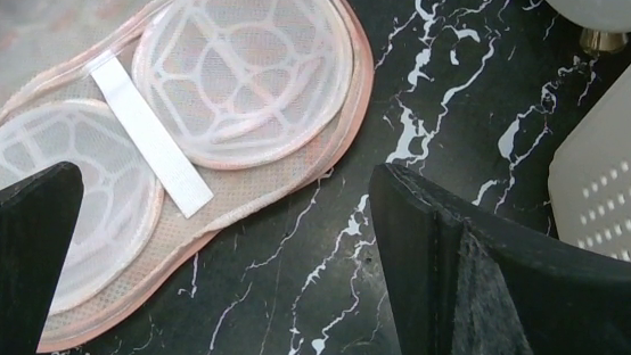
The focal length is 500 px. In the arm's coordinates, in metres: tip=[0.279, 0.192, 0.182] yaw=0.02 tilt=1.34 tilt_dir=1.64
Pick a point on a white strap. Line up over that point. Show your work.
White strap: at (149, 134)
Spot straight below the gripper: (294, 263)
Error right in the picture ≈ -0.087 m
Error up in the picture ≈ 0.083 m
Picture right, in the arm's axes = (cos(yaw), sin(yaw)) = (cos(0.02), sin(0.02)) = (1.000, 0.020)
Picture up, in the arm's axes = (-sin(yaw), cos(yaw)) = (-0.020, 1.000)
Move = error right * picture right + error up * picture up = -0.087 * (1.000, 0.020) + 0.083 * (-0.020, 1.000) = (-0.089, 0.081) m
Target = tip + move = (0.279, 0.192) + (-0.089, 0.081) = (0.190, 0.273) m
Distance to move = sqrt((-0.089)^2 + 0.081^2) = 0.120 m
Lined up to begin with (within 0.02 m)? 0.120 >= 0.02, so no
